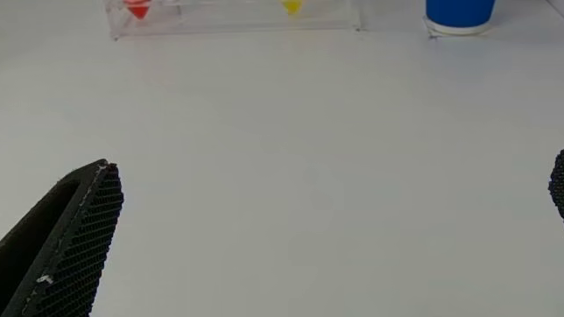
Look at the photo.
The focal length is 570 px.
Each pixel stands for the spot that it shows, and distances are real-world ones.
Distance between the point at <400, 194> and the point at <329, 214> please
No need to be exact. 2 inches
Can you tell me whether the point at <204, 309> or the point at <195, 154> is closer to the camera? The point at <204, 309>
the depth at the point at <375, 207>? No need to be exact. 13 inches
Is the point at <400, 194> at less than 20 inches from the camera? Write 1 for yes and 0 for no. 1
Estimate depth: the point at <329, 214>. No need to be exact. 13 inches
